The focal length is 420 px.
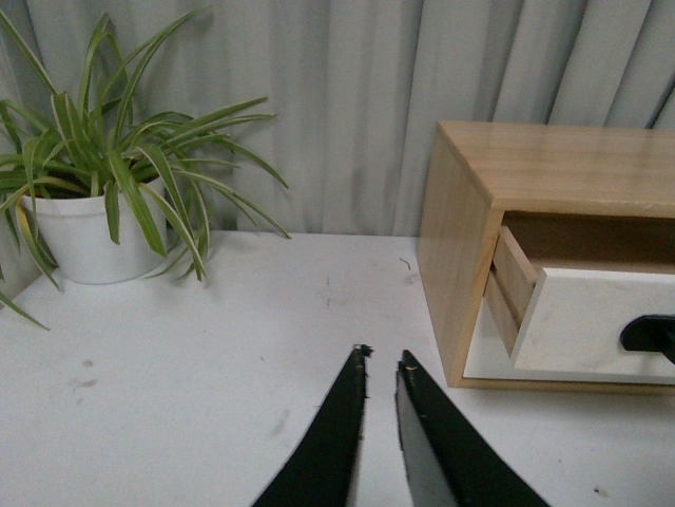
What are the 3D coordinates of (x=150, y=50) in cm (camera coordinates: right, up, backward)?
(-23.6, 26.4, -52.6)

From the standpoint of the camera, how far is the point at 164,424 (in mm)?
378

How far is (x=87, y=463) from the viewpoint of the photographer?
1.123 ft

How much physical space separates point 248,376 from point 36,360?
22.4 centimetres

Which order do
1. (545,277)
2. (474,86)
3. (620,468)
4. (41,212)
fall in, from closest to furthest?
1. (545,277)
2. (620,468)
3. (41,212)
4. (474,86)

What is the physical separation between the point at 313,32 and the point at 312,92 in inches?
2.88

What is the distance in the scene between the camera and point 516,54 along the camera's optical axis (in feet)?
1.74

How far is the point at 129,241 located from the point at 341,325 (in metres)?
0.28

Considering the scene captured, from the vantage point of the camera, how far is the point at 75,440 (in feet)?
1.18

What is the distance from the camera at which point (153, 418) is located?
382mm

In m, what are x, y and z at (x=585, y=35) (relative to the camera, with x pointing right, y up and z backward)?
(0.302, 0.272, -0.507)

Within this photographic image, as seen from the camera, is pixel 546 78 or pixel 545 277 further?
pixel 546 78

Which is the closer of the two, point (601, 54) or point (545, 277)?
point (545, 277)

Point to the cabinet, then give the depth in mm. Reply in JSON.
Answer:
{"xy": [460, 242], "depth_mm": 404}

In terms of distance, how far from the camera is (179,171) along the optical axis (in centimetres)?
50.6

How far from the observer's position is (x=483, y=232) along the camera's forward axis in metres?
0.34

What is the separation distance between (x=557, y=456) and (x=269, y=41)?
0.56 m

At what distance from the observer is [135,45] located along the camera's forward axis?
1.749ft
